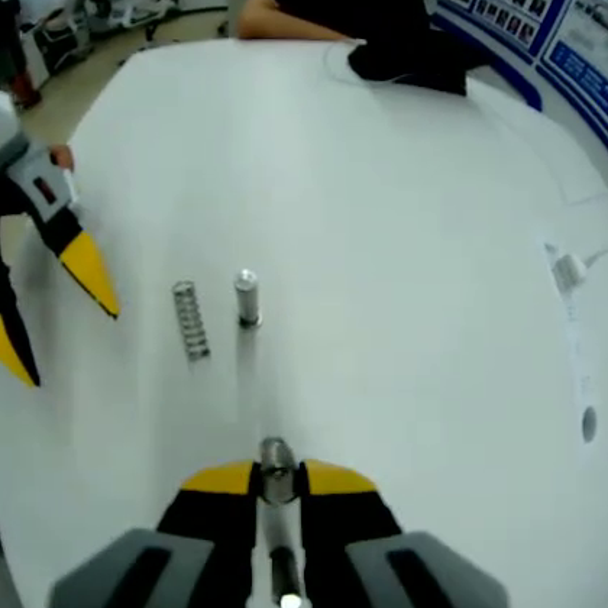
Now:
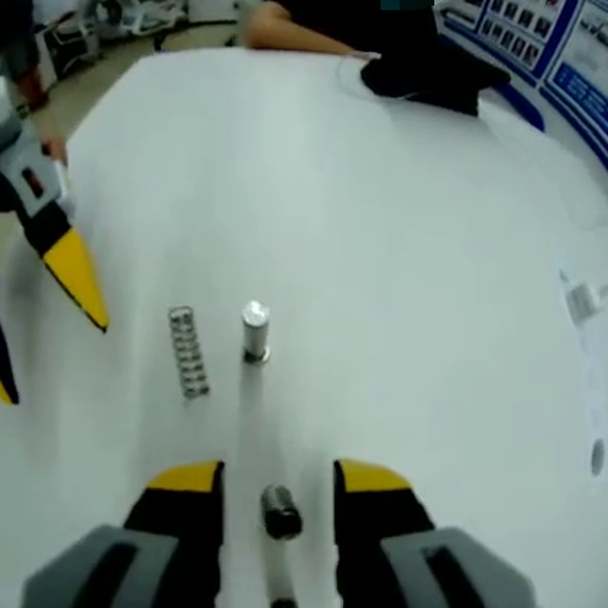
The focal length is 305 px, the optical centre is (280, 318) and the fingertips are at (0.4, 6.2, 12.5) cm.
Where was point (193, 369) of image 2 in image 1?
[195, 335]
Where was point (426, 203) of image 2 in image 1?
[410, 182]
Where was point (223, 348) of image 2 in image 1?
[221, 315]
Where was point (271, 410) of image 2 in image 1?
[266, 371]
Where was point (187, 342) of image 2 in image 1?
[190, 312]
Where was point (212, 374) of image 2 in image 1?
[211, 338]
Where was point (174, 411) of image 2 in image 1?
[180, 376]
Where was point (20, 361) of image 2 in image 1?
[41, 348]
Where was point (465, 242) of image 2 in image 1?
[448, 218]
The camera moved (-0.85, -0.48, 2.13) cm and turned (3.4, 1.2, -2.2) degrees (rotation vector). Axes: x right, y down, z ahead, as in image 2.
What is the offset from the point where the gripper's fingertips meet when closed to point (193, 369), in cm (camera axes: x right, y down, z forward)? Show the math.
Match in image 1: (195, 335)
Lens distortion: too large to triangulate
Depth by eye ~ 16.6 cm
Right of the camera ~ -4.9 cm
Down from the camera ~ 2.9 cm
Offset = (right, down, depth) - fingertips = (-4.9, 2.9, 16.6) - (0.4, 6.2, 12.5) = (-5.3, -3.3, 4.1) cm
If I closed now, would that point be between the fingertips? no
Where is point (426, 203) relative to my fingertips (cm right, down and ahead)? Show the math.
Match in image 1: (410, 182)
Lens distortion: large, but it has little effect on this depth
With the camera's turn undone = (410, 182) rotated by (-3.4, -1.2, 2.2) degrees = (404, 209)
Disparity in x = 404 - 426 = -22 px
Pixels from centre = 404 - 280 = 124 px
Depth = (focal length * move right - pixels from centre * move ahead) / disparity = (305 * (-0.85) - 124 * 2.13) / (-22) = (-259.25 - 264.12) / (-22) = -523.37 / (-22) = 23.8 cm
Right of the camera ~ 13.1 cm
Down from the camera ~ -10.4 cm
Offset = (right, down, depth) - fingertips = (13.1, -10.4, 23.8) - (0.4, 6.2, 12.5) = (12.7, -16.6, 11.3) cm
If I closed now, would that point be between the fingertips? no
